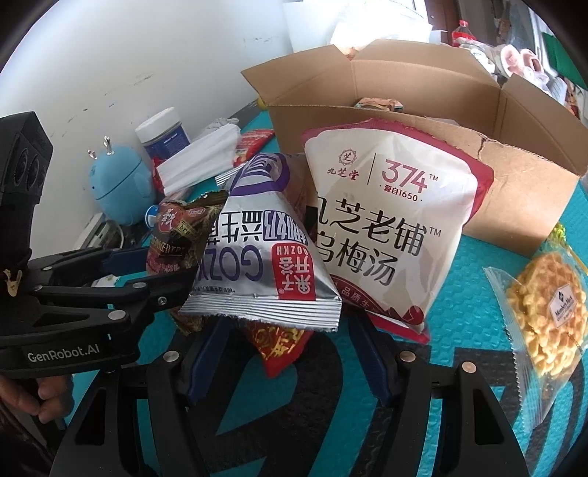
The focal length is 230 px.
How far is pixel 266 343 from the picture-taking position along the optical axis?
0.102m

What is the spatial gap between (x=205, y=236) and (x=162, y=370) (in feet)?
0.247

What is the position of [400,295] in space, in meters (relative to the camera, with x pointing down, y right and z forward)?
(0.018, 0.044, 0.080)

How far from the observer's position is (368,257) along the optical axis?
89 millimetres

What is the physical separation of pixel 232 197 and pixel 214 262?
26 millimetres

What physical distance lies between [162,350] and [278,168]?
0.146 meters

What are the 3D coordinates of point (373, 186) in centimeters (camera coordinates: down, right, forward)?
(-2.6, 3.4, 8.4)

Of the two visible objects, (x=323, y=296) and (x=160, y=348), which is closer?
(x=323, y=296)

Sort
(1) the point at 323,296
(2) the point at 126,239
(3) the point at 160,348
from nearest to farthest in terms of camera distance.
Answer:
(1) the point at 323,296
(3) the point at 160,348
(2) the point at 126,239

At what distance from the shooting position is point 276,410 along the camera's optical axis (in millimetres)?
100

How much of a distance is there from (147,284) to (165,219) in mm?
52

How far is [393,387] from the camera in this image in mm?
60

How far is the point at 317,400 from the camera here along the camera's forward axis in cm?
10.0

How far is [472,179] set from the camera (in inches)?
2.56

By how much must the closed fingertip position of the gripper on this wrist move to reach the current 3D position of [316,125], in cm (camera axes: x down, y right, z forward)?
(-11.9, 1.7, 0.2)

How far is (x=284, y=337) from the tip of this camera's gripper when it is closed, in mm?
27

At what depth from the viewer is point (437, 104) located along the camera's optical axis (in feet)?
0.733

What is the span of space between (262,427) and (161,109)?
0.492 meters

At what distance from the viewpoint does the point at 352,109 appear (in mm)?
107

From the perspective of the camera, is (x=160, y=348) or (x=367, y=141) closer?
(x=367, y=141)

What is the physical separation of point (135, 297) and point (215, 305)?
37 mm

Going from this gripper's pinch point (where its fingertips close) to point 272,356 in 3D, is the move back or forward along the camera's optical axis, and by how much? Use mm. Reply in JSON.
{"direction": "back", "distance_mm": 27}

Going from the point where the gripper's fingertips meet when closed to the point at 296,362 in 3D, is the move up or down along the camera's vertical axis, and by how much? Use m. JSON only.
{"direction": "down", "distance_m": 0.026}

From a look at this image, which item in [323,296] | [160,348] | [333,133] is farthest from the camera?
[160,348]

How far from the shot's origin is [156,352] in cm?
13.5

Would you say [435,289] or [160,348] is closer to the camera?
[435,289]

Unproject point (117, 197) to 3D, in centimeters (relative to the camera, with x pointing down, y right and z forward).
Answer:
(-6.4, -20.7, 21.0)
